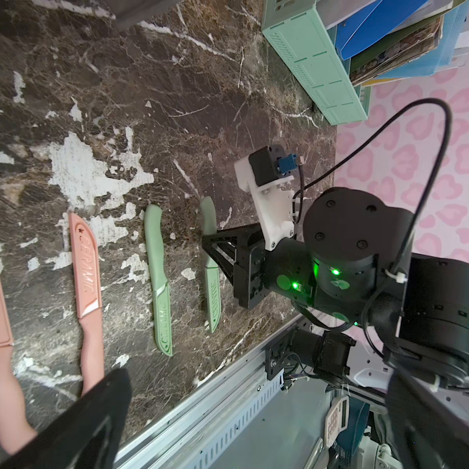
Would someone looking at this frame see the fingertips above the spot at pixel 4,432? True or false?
true

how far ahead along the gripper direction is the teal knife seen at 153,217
roughly 7.6 inches

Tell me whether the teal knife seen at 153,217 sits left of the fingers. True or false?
true

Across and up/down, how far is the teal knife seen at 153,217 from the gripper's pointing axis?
4.3 inches left and 0.9 inches down

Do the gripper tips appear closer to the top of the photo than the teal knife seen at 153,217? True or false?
false

